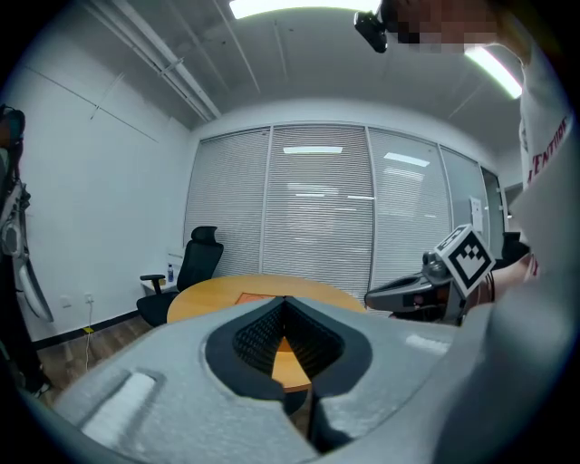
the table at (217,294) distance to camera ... 0.68 m.
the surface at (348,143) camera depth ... 1.29 m.
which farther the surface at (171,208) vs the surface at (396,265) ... The surface at (171,208).
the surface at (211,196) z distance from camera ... 1.51 m.
